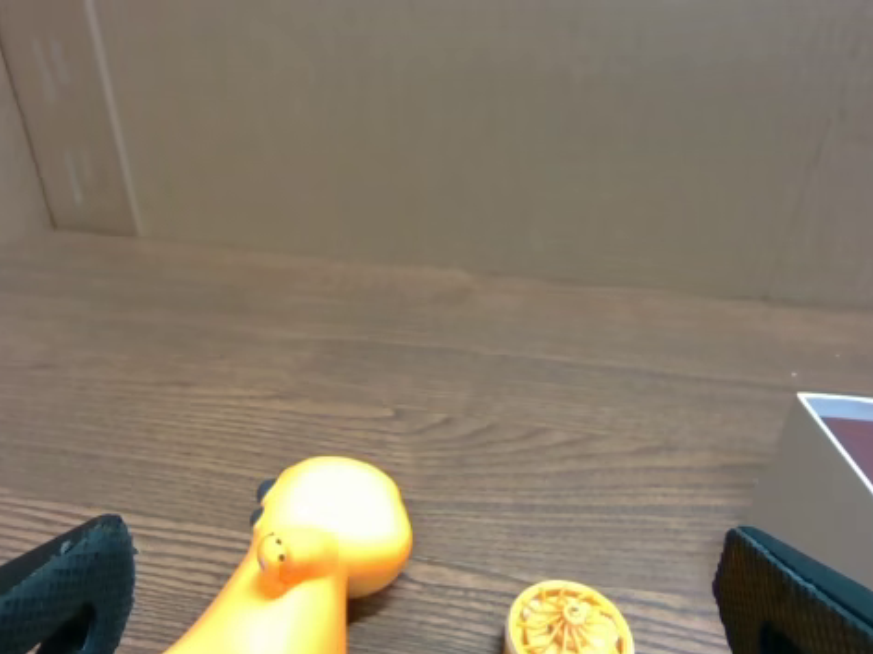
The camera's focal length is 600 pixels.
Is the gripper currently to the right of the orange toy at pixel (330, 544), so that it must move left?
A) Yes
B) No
A)
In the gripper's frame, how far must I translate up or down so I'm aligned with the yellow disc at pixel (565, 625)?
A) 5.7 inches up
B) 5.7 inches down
B)
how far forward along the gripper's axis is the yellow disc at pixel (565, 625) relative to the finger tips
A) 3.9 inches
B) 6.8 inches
A)
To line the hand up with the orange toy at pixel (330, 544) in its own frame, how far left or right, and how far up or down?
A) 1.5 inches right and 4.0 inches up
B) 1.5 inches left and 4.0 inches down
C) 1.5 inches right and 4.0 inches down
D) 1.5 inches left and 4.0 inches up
B)
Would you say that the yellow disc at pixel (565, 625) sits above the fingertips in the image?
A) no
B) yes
A)
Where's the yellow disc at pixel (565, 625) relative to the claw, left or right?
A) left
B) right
B)
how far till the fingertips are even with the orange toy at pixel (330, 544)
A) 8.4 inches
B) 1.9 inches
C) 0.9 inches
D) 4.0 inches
D)
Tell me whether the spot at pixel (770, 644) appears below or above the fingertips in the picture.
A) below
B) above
A)
